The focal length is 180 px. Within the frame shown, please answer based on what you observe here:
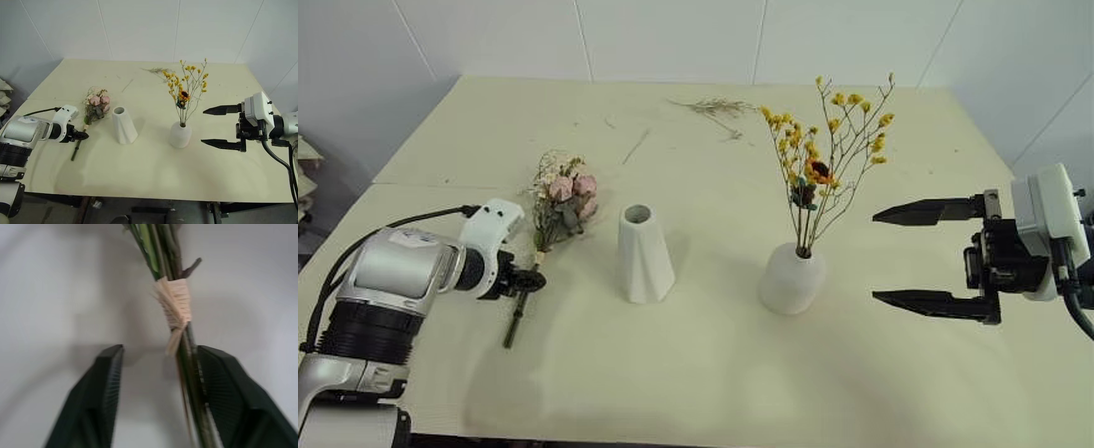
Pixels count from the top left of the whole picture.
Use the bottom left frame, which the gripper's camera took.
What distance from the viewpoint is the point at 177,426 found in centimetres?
10.1

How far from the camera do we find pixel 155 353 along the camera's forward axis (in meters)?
0.105

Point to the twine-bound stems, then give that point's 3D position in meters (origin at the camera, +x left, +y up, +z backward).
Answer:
(186, 364), at (-0.019, -0.014, -0.095)

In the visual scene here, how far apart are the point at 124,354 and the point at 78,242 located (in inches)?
2.95

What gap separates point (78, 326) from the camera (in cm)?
11.2

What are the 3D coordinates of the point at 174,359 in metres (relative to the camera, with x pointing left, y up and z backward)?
(-0.014, -0.013, -0.104)

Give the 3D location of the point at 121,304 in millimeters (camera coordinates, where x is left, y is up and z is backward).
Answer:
(16, 19, -110)

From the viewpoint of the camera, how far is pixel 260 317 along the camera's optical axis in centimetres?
10.5

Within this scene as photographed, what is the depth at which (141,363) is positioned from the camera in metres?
0.106

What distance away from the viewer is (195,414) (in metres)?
0.091

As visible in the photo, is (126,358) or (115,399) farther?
(126,358)

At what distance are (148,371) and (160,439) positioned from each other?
0.038 meters

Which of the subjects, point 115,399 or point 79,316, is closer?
point 115,399

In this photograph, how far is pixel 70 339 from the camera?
111 millimetres

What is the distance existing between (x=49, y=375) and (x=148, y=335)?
0.063 m

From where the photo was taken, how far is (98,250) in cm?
11.1

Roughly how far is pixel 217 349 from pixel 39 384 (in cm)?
10.2
